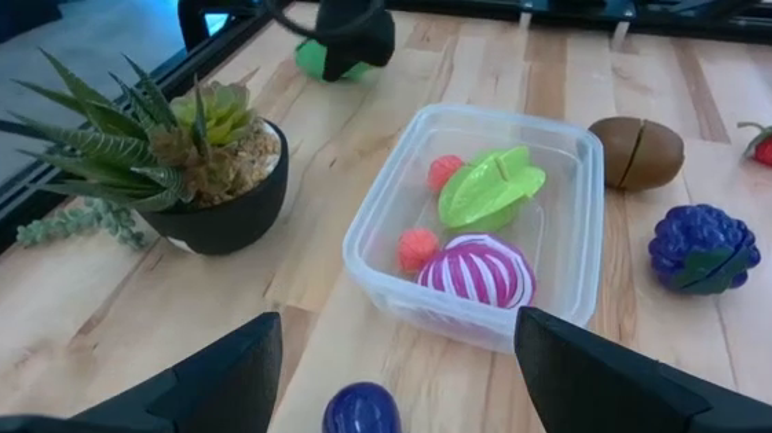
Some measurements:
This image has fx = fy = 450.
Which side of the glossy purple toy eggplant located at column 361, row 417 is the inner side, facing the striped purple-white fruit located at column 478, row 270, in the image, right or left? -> right
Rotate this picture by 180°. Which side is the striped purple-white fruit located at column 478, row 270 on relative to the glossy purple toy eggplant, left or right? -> left
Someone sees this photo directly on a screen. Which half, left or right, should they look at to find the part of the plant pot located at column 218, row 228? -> left
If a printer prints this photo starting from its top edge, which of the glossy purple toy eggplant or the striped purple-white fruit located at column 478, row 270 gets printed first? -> the striped purple-white fruit
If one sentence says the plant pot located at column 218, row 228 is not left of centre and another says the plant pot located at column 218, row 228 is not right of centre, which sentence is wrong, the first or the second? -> the first
